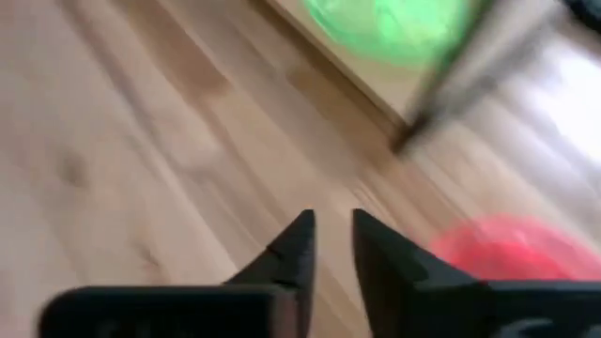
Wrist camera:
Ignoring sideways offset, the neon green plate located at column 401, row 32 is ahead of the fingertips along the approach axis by 17.4 centimetres.
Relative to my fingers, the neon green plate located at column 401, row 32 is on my right.
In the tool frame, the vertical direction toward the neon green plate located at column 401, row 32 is up.
